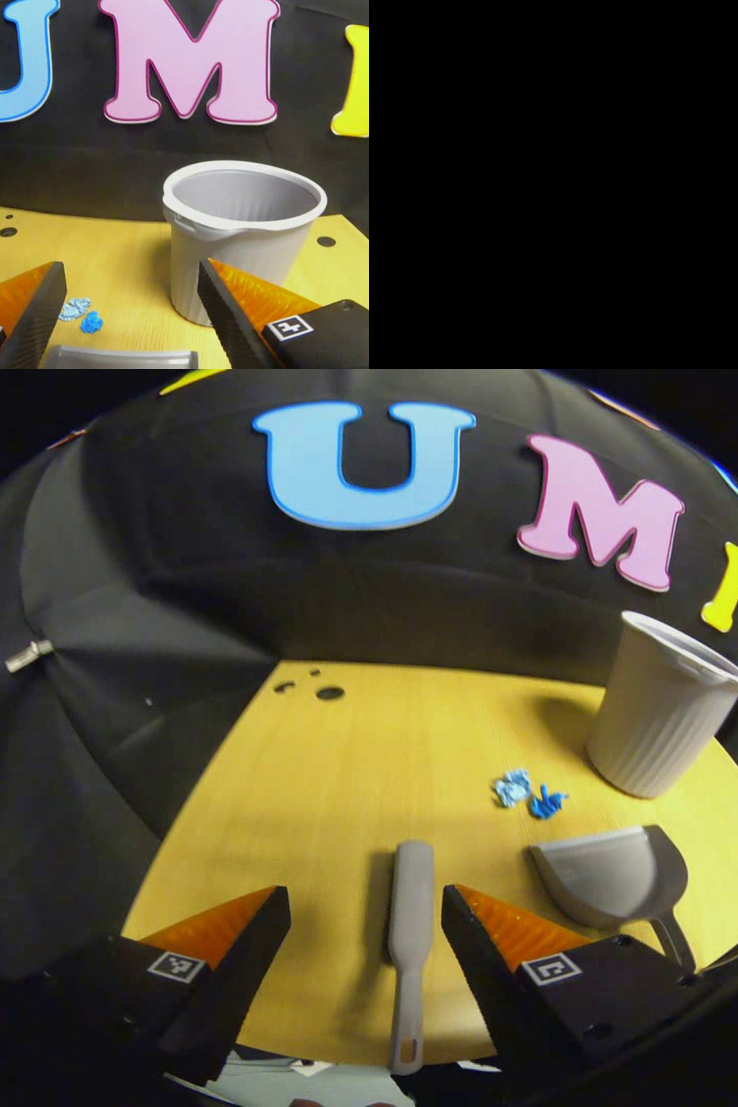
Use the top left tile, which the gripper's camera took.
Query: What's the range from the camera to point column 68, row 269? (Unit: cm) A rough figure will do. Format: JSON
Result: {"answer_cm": 49}
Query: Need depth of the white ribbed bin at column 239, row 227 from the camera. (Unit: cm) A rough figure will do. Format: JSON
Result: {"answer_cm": 26}
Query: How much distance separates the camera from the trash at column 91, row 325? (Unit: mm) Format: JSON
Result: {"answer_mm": 349}
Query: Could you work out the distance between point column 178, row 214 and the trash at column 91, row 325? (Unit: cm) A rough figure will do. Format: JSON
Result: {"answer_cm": 26}
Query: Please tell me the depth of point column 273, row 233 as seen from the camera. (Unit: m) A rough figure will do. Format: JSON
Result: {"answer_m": 0.27}
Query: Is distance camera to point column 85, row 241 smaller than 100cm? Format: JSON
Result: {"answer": true}
